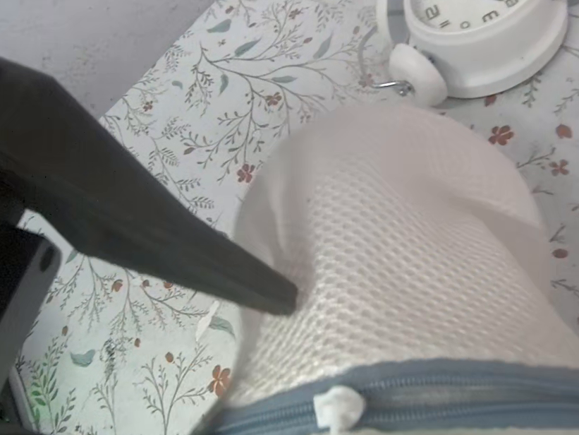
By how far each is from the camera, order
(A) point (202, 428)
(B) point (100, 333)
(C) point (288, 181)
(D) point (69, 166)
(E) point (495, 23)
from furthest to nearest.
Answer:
(B) point (100, 333)
(E) point (495, 23)
(C) point (288, 181)
(A) point (202, 428)
(D) point (69, 166)

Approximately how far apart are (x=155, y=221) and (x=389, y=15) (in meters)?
0.309

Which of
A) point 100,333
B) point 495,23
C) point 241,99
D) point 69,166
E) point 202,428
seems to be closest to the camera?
point 69,166

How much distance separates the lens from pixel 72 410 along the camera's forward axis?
0.380 metres

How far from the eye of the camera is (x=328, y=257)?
0.431 feet

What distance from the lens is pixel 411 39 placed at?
13.85 inches

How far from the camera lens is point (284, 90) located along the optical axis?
44.6 cm

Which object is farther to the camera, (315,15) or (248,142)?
(315,15)

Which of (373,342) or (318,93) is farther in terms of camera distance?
(318,93)

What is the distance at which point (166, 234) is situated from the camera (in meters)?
0.115

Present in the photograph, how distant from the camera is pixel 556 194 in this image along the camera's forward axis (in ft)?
0.922

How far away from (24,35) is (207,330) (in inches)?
16.40

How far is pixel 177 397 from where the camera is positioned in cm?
34.1

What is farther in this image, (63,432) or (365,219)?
(63,432)

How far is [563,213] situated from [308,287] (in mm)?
219

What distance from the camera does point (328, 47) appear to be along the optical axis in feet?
1.463

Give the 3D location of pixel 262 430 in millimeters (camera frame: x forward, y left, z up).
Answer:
(112, 6, -47)

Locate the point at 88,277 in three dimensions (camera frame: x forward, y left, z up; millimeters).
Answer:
(447, 180, -51)

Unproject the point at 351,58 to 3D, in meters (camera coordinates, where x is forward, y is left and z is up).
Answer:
(0.425, -0.058, 0.133)

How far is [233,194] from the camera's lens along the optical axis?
1.353ft

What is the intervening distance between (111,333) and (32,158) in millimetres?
326

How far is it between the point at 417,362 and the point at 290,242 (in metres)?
0.052

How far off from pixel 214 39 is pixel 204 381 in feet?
1.172
